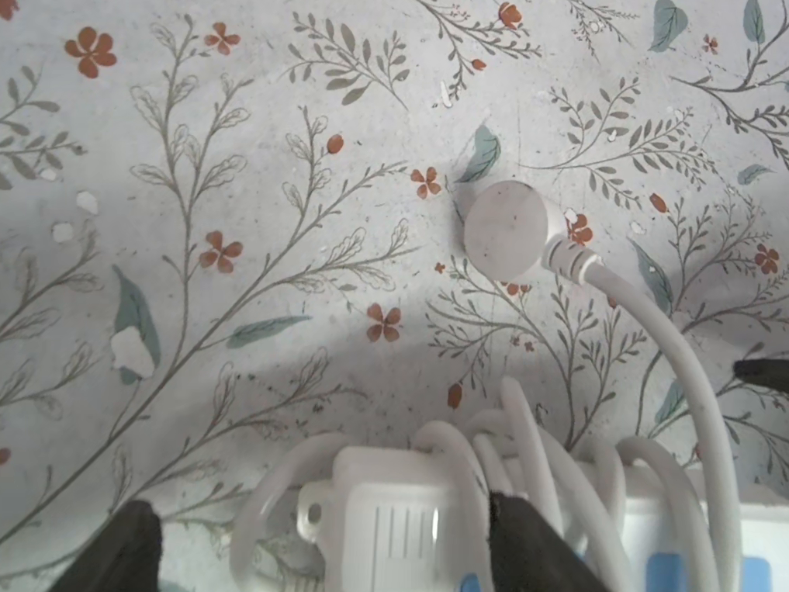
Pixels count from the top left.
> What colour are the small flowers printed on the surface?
Reddish orange
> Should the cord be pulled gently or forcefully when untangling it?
Gently
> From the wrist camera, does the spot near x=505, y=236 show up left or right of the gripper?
Easy: right.
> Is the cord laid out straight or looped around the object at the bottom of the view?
Looped around it
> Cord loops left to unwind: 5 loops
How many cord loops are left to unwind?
5 loops
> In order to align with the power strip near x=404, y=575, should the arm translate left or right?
Hmm, right.
